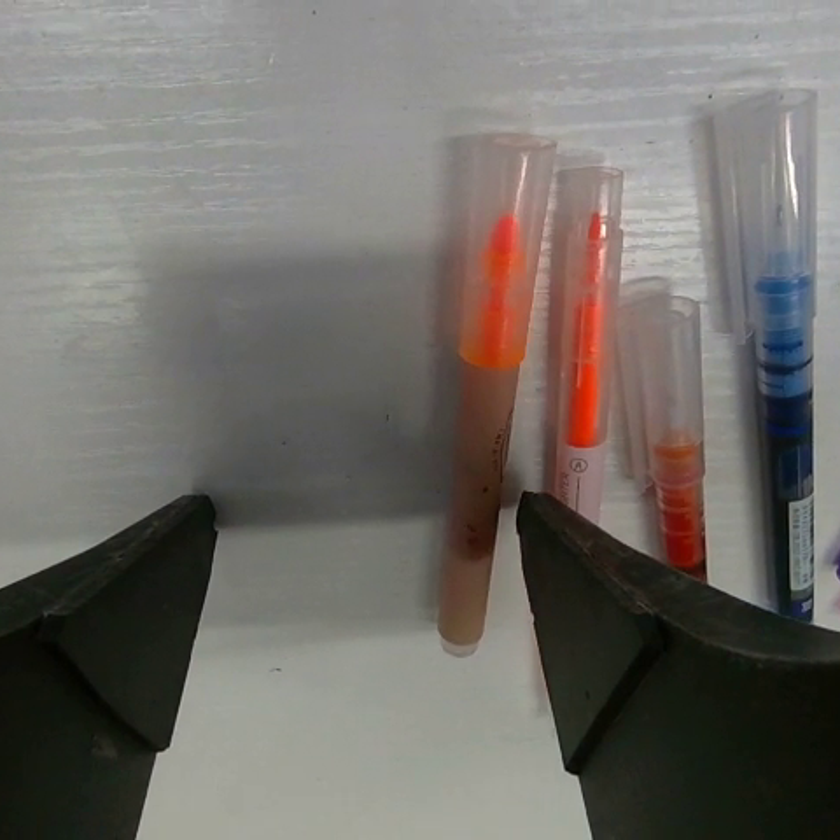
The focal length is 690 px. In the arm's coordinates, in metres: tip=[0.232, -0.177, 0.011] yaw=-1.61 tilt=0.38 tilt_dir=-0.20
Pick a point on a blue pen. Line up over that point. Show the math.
Blue pen: at (762, 135)
Where the gripper would land: (364, 501)
Gap right in the picture: about 0.068 m
Gap up in the picture: about 0.074 m
Picture right, in the arm's axes = (cos(yaw), sin(yaw)) = (cos(-1.61), sin(-1.61)) = (-0.039, -0.999)
Picture up, in the arm's axes = (-sin(yaw), cos(yaw)) = (0.999, -0.039)
Move = gap right * picture right + gap up * picture up = 0.068 * (-0.039, -0.999) + 0.074 * (0.999, -0.039) = (0.071, -0.071) m
New position = tip + move = (0.232, -0.177) + (0.071, -0.071) = (0.303, -0.248) m
Length of the move = sqrt(0.071^2 + (-0.071)^2) = 0.100 m
Already lined up (within 0.02 m)? 0.100 >= 0.02, so no
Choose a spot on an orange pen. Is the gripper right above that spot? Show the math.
Orange pen: at (513, 161)
Where the gripper would land: (364, 501)
Gap right in the picture: about 0.026 m
Gap up in the picture: about 0.070 m
Picture right, in the arm's axes = (cos(yaw), sin(yaw)) = (cos(-1.61), sin(-1.61)) = (-0.039, -0.999)
Picture up, in the arm's axes = (-sin(yaw), cos(yaw)) = (0.999, -0.039)
Move = gap right * picture right + gap up * picture up = 0.026 * (-0.039, -0.999) + 0.070 * (0.999, -0.039) = (0.069, -0.029) m
New position = tip + move = (0.232, -0.177) + (0.069, -0.029) = (0.301, -0.206) m
Length of the move = sqrt(0.069^2 + (-0.029)^2) = 0.075 m
Lined up (within 0.02 m)? 0.075 >= 0.02, so no
